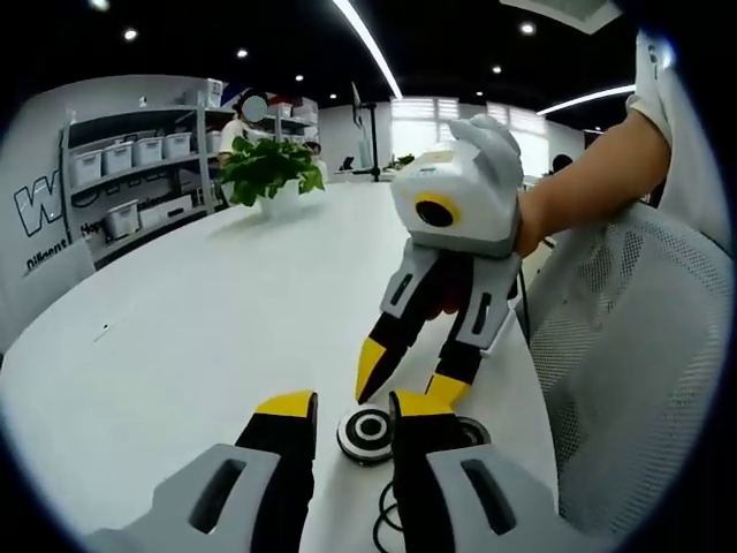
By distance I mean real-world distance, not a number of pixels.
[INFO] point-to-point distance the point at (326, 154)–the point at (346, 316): 5.583 metres
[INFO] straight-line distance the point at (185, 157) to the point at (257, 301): 2.231 metres
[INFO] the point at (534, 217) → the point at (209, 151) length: 2.817 metres
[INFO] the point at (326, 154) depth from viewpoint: 4.980 metres
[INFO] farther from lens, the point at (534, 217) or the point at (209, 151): The point at (209, 151)
